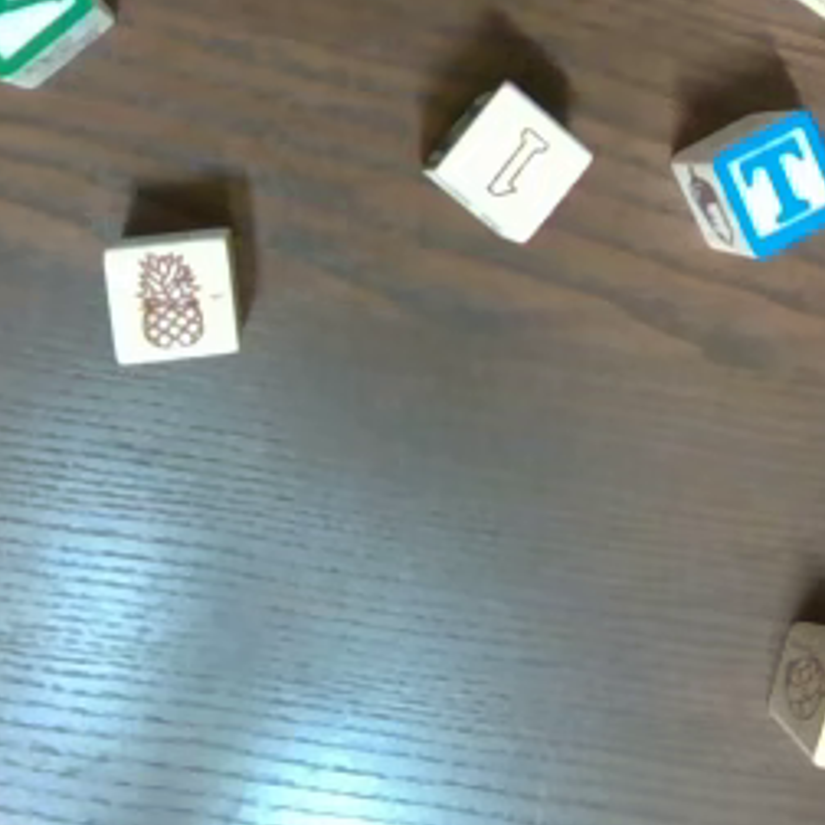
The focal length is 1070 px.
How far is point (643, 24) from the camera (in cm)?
30.1
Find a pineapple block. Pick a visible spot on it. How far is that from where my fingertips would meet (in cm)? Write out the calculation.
Where the fingertips would meet: pixel (397, 639), depth ≈ 9.5 cm
Pineapple block: pixel (171, 273), depth ≈ 26.2 cm
Forward = object depth - fingertip depth = 26.2 - 9.5 = 16.7 cm
Right of the fingertips ≈ -5.7 cm
Down from the fingertips ≈ -3.1 cm
Straight-line distance = sqrt(forward^2 + right^2 + down^2) = sqrt(16.7^2 + (-5.7)^2 + (-3.1)^2) = 17.9 cm
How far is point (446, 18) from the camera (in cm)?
29.5
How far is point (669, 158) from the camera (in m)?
0.306
